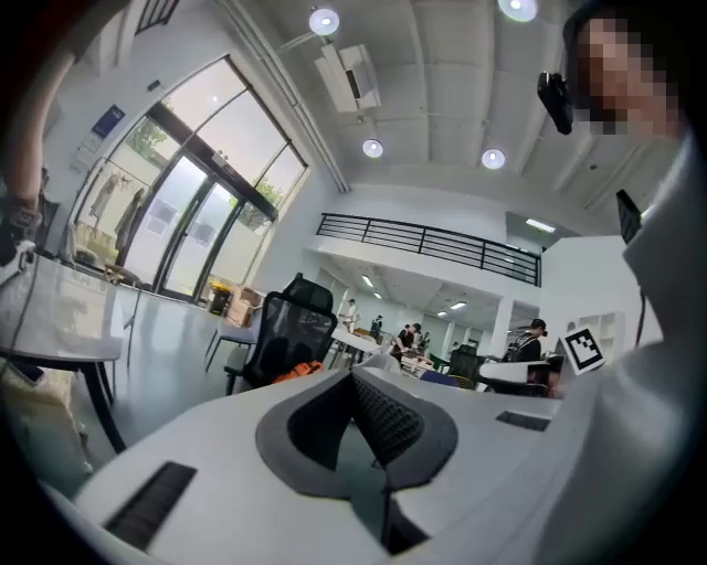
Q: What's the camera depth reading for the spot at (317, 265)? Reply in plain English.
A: The spot at (317, 265) sits 565cm from the camera.
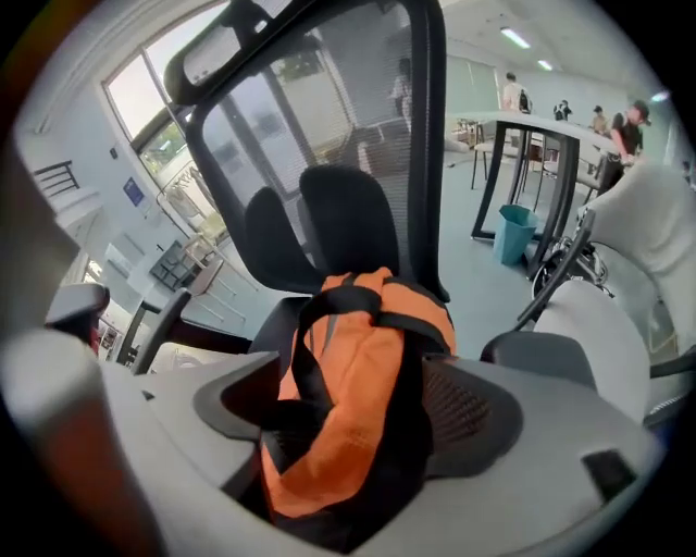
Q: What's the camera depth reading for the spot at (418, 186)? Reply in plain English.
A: The spot at (418, 186) sits 17cm from the camera.
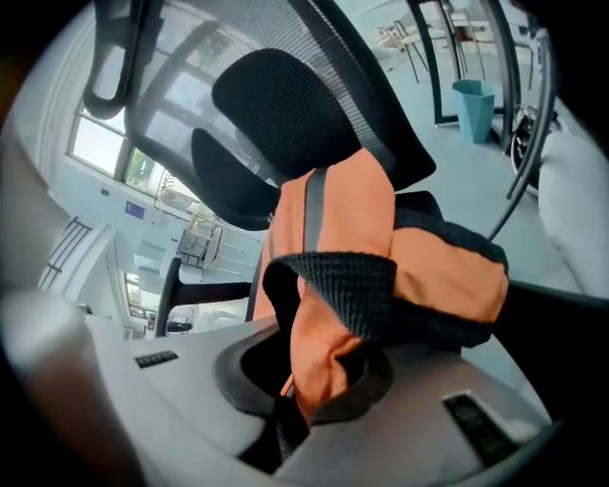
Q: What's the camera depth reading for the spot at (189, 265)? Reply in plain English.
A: The spot at (189, 265) sits 300cm from the camera.
